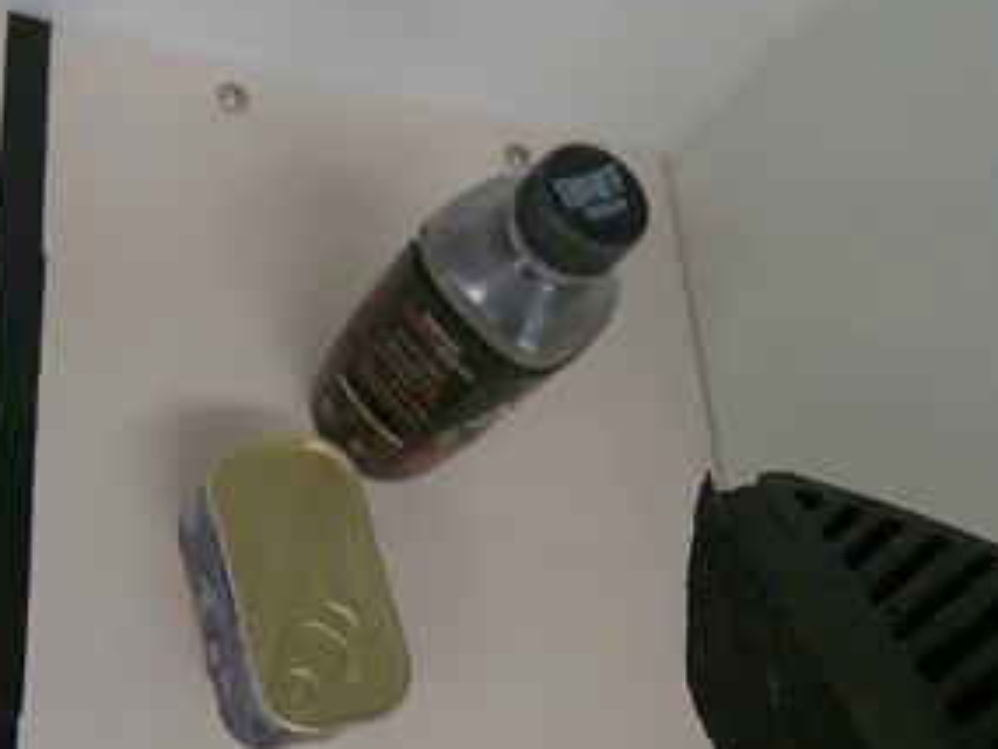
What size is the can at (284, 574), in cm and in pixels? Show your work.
True size: about 10.1 cm
Edges: (250, 446), (327, 737)
Apparent size = sqrt((327 - 250)^2 + (737 - 446)^2) = 301 px
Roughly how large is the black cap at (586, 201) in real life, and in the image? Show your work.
True size: about 4.2 cm
Edges: (533, 256), (624, 164)
Apparent size = sqrt((624 - 533)^2 + (256 - 164)^2) = 129 px
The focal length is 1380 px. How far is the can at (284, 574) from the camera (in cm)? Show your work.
Distance = focal length * true size / apparent size = 1380 * 10.1 / 301 = 46.3 cm
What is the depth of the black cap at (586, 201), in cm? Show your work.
Distance = focal length * true size / apparent size = 1380 * 4.2 / 129 = 44.9 cm
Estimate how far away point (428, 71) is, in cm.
62.1
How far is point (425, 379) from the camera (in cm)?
47.2
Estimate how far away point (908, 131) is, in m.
0.532
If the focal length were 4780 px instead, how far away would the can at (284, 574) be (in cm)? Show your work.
Distance = focal length * true size / apparent size = 4780 * 10.1 / 301 = 160.4 cm
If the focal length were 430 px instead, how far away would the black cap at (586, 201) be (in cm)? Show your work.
Distance = focal length * true size / apparent size = 430 * 4.2 / 129 = 14.0 cm
